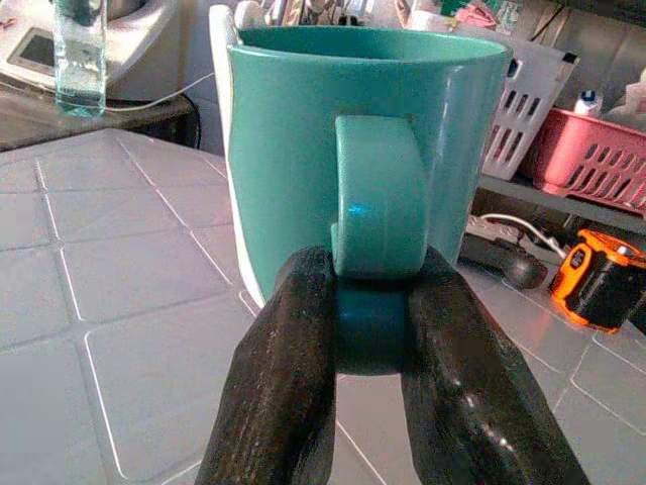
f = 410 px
- Tell me the distance from the viewpoint to the surface at (x=122, y=400). (Unit: millimetres)
= 201
- What's the as-the-crow-flies distance from the teal mug at (x=368, y=152) to the surface at (x=178, y=302)? (Unit: millimetres)
= 242
- Can you see whether the teal mug at (x=368, y=152) or the surface at (x=178, y=302) is farther from the camera?
= surface at (x=178, y=302)
- distance the surface at (x=138, y=465) and the surface at (x=330, y=139)
(Unit: millimetres)
= 169
- Is the surface at (x=301, y=106) farther from the camera than the surface at (x=138, y=465), or is it the other way around?
= surface at (x=138, y=465)
- Can you estimate how far the surface at (x=142, y=162) is from the surface at (x=252, y=62)? (Unit: millimetres)
= 496
- Which is at a greater distance from the camera, the surface at (x=252, y=62) or the surface at (x=142, y=162)?
= surface at (x=142, y=162)
